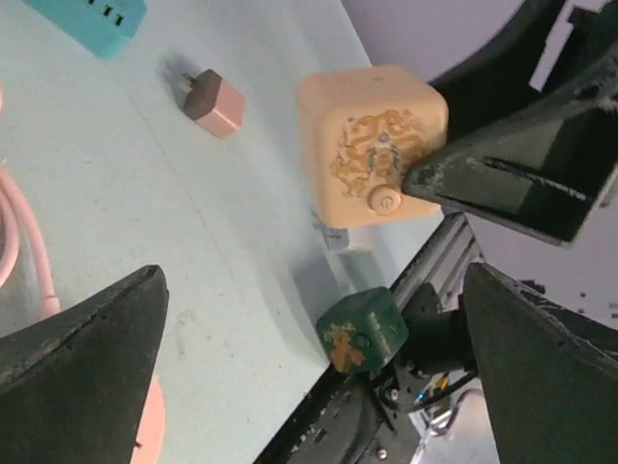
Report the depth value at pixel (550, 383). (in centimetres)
About 9.1cm.
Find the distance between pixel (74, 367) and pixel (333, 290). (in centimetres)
About 44.2cm.
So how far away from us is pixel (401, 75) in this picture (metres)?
About 0.233m.
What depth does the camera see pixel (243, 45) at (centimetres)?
About 53.4cm.
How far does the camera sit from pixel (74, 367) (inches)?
About 3.8in.
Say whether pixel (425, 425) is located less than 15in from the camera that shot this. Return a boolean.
False
